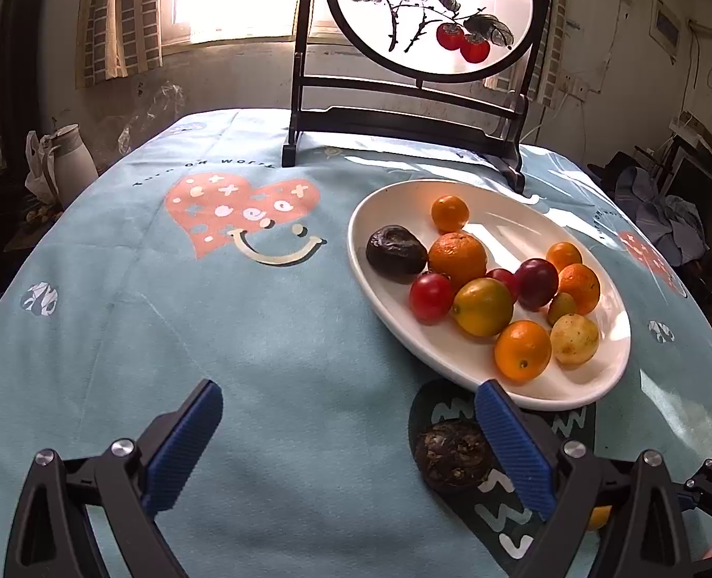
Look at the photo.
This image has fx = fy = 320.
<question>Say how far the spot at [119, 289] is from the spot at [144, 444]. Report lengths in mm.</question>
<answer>around 176 mm</answer>
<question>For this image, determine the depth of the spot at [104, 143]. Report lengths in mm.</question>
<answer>around 852 mm</answer>
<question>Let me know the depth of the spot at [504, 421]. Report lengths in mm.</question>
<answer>around 89 mm</answer>
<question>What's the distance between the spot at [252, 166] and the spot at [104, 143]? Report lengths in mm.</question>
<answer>around 1066 mm</answer>
